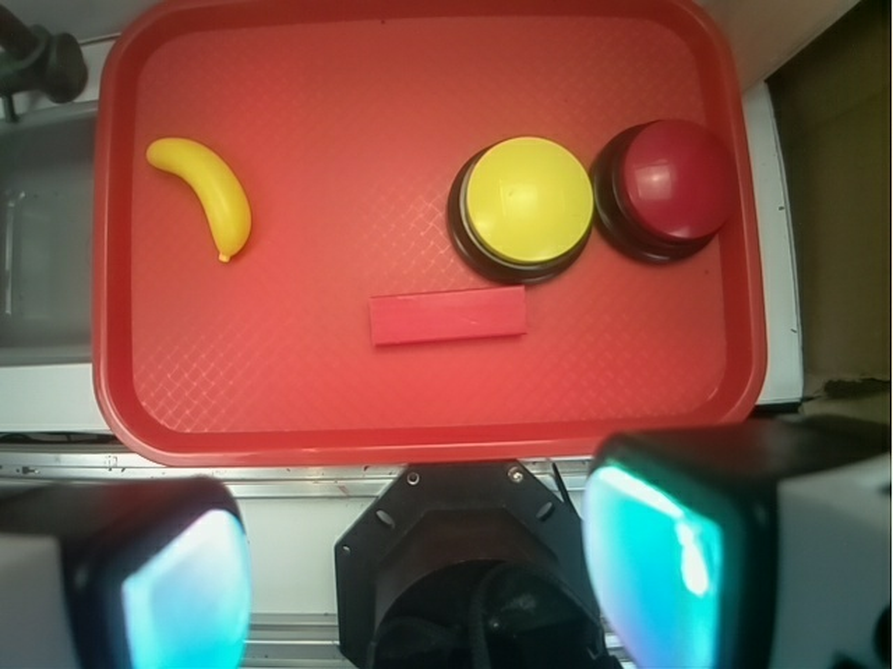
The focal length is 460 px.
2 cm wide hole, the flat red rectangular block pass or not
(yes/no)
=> No.
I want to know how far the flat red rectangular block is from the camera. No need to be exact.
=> 29 cm.
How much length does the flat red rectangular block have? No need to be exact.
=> 10 cm.
